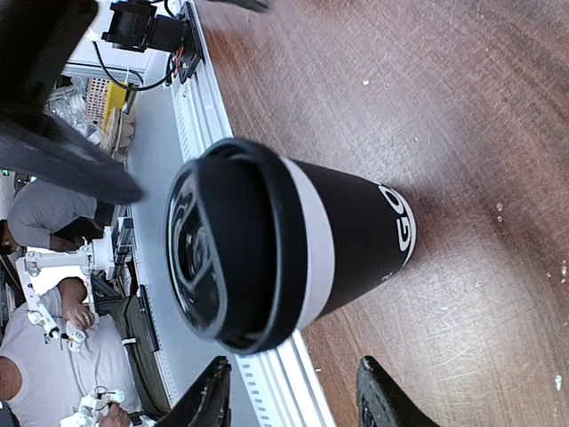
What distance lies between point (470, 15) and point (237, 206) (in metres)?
0.175

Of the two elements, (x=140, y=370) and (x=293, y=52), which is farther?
(x=140, y=370)

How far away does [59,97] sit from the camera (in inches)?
30.52

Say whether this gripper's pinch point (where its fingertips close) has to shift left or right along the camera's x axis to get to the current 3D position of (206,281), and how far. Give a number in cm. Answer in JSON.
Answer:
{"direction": "left", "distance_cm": 2.9}

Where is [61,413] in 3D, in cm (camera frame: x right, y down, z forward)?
(-67.5, 60.0, 57.6)

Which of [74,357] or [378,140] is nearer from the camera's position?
[378,140]

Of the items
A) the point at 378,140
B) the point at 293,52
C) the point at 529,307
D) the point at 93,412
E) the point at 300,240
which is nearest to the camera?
the point at 300,240

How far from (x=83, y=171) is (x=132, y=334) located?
0.947 metres

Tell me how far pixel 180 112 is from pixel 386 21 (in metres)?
0.367

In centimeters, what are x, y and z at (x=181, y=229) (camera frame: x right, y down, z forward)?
(-4.1, 0.7, 11.0)

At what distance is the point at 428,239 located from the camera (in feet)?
0.538

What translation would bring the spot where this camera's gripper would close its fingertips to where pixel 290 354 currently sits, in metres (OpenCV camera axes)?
(0.000, 0.077, 0.165)

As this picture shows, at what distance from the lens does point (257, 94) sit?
0.291 metres

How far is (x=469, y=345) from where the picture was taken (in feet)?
0.459

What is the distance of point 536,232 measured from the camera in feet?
0.379

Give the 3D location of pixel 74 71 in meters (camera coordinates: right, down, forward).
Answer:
(-0.541, -0.352, 0.571)

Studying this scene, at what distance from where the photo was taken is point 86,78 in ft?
2.331

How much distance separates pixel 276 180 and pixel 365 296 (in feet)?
0.457

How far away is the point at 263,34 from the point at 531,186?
0.285m

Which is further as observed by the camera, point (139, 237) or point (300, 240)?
point (139, 237)

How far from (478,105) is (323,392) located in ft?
0.800

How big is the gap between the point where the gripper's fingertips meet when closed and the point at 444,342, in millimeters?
112

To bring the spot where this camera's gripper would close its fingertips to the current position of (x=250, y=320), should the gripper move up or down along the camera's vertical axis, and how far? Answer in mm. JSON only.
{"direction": "up", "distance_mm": 20}

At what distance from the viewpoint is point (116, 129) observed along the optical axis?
0.682 m

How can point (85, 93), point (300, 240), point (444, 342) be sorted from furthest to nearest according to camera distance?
point (85, 93) > point (444, 342) > point (300, 240)

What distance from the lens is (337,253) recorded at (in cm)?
10.1

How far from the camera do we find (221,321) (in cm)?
8.9
